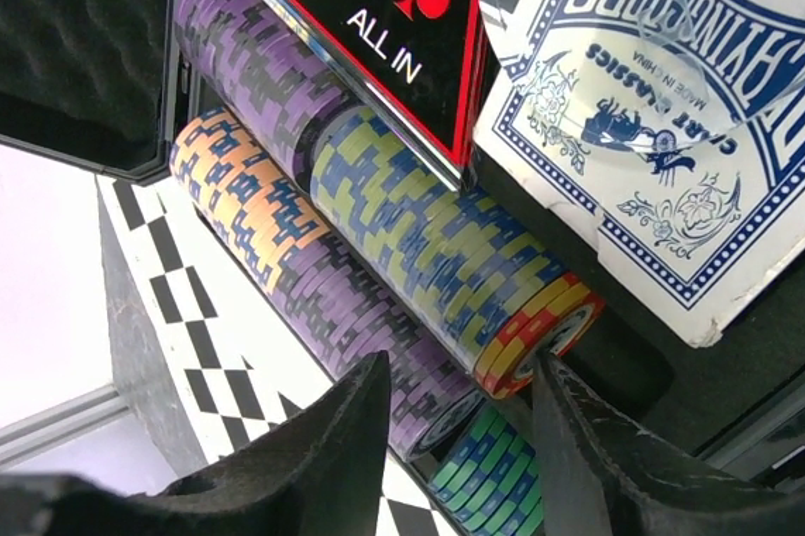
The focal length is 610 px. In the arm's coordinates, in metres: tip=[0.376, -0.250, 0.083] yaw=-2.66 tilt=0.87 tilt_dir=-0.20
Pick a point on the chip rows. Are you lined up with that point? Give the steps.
Chip rows: pixel (454, 253)
Going straight down, the gripper lands at: (461, 366)
Offset right in the image ≈ -0.001 m
Offset up in the image ≈ 0.029 m
Image right, in the arm's axes = (cos(yaw), sin(yaw)) = (cos(-2.66), sin(-2.66)) = (-0.886, -0.463)
Image up, in the arm's axes = (-sin(yaw), cos(yaw)) = (0.463, -0.886)
Move = offset right * image right + offset up * image up = -0.001 * (-0.886, -0.463) + 0.029 * (0.463, -0.886) = (0.014, -0.025) m
Goal = tip + move = (0.376, -0.250) + (0.014, -0.025) = (0.390, -0.275) m
Length of the move = sqrt(0.014^2 + (-0.025)^2) = 0.029 m
Lined up (within 0.02 m)? 0.029 >= 0.02, so no
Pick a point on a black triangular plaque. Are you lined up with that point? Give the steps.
Black triangular plaque: pixel (391, 34)
Going straight down, the gripper lands at: (461, 366)
Offset right in the image ≈ -0.017 m
Offset up in the image ≈ 0.075 m
Image right, in the arm's axes = (cos(yaw), sin(yaw)) = (cos(-2.66), sin(-2.66)) = (-0.886, -0.463)
Image up, in the arm's axes = (-sin(yaw), cos(yaw)) = (0.463, -0.886)
Move = offset right * image right + offset up * image up = -0.017 * (-0.886, -0.463) + 0.075 * (0.463, -0.886) = (0.050, -0.059) m
Goal = tip + move = (0.376, -0.250) + (0.050, -0.059) = (0.426, -0.309) m
Length of the move = sqrt(0.050^2 + (-0.059)^2) = 0.077 m
Lined up (within 0.02 m)? 0.077 >= 0.02, so no
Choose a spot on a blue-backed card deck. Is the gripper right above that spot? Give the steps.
Blue-backed card deck: pixel (764, 161)
Going straight down, the gripper lands at: (461, 366)
Offset right in the image ≈ 0.060 m
Offset up in the image ≈ 0.056 m
Image right, in the arm's axes = (cos(yaw), sin(yaw)) = (cos(-2.66), sin(-2.66)) = (-0.886, -0.463)
Image up, in the arm's axes = (-sin(yaw), cos(yaw)) = (0.463, -0.886)
Move = offset right * image right + offset up * image up = 0.060 * (-0.886, -0.463) + 0.056 * (0.463, -0.886) = (-0.027, -0.077) m
Goal = tip + move = (0.376, -0.250) + (-0.027, -0.077) = (0.349, -0.327) m
Length of the move = sqrt((-0.027)^2 + (-0.077)^2) = 0.082 m
Lined up (within 0.02 m)? 0.082 >= 0.02, so no
